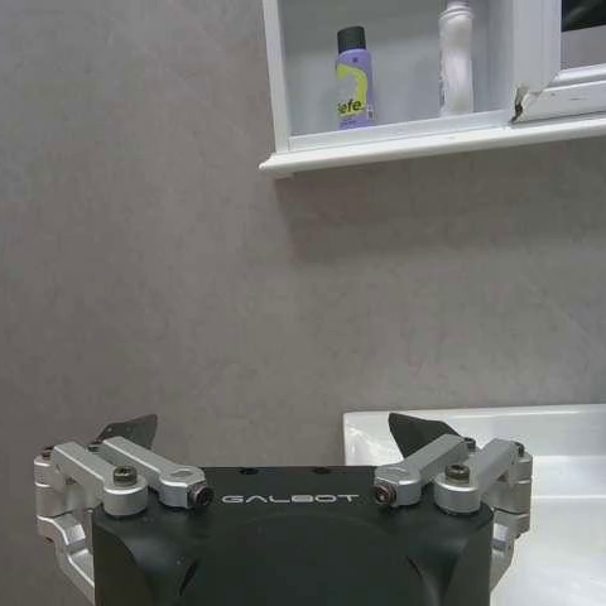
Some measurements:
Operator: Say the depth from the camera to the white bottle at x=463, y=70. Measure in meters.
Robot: Approximately 0.586 meters
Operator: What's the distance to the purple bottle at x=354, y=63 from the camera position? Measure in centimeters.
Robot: Approximately 59.9 centimeters
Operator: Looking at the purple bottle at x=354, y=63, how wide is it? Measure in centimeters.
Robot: Approximately 4.1 centimeters
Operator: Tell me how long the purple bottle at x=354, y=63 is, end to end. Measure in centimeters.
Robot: Approximately 12.0 centimeters
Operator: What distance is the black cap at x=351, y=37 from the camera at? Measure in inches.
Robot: Approximately 23.6 inches
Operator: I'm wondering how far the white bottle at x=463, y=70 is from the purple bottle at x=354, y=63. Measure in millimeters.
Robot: Approximately 129 millimeters
